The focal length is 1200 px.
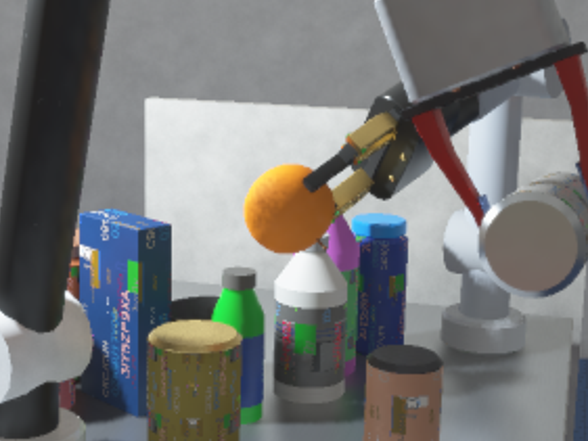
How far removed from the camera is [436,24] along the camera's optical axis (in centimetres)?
63.2

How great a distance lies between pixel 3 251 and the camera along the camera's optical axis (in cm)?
88.2

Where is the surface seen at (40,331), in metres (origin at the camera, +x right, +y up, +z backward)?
(-0.191, -0.084, -0.902)

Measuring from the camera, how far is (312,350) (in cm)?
109.6

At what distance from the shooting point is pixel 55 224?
87.3 centimetres

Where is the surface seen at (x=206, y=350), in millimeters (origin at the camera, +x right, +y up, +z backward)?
(-67, -99, -913)

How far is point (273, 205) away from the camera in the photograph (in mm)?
875

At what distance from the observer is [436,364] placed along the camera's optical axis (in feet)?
2.686

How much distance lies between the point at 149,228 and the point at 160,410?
0.175 meters

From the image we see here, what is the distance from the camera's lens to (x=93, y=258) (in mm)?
1077

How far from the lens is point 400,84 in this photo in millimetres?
909

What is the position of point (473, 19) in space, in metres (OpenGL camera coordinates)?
(0.094, 0.105, -0.626)

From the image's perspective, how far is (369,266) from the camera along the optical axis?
3.992 ft

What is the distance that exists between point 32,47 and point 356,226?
481mm
